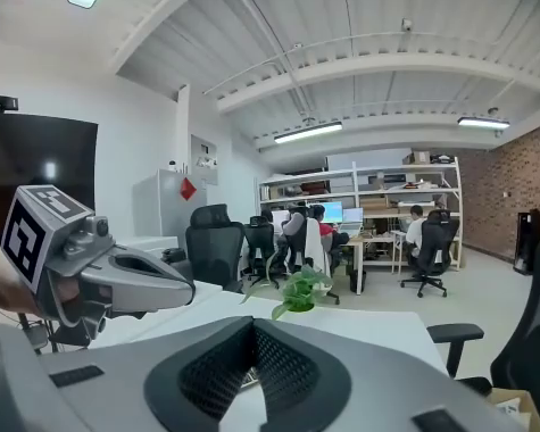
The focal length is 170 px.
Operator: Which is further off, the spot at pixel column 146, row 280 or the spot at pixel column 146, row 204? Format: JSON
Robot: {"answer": "spot at pixel column 146, row 204"}
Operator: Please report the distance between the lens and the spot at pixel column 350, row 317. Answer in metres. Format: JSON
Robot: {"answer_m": 0.48}
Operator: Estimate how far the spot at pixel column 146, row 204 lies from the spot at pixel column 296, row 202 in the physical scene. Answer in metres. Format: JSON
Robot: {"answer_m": 2.85}
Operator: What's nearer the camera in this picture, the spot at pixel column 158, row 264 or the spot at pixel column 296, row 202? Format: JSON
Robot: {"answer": "spot at pixel column 158, row 264"}
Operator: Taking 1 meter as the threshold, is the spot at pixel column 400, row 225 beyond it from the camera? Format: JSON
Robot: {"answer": true}
